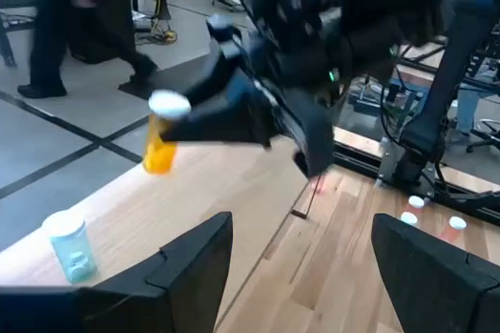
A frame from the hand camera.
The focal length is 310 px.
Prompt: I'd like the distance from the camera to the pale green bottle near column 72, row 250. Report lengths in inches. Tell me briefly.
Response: About 9.2 inches.

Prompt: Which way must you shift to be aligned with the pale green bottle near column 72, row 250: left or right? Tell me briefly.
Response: left

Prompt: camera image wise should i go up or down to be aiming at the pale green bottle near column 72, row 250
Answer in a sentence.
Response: It has to go down to point at the pale green bottle near column 72, row 250.

